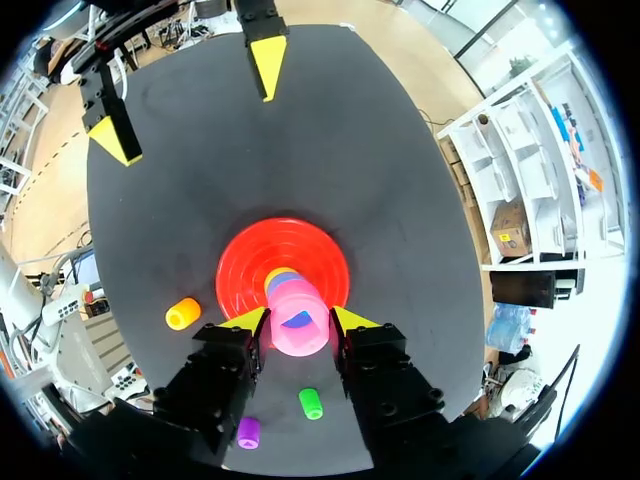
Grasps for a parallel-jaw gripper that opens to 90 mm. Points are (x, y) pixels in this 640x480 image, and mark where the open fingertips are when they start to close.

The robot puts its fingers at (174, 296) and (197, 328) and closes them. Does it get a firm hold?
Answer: Yes

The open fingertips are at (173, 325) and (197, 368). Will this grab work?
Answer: No

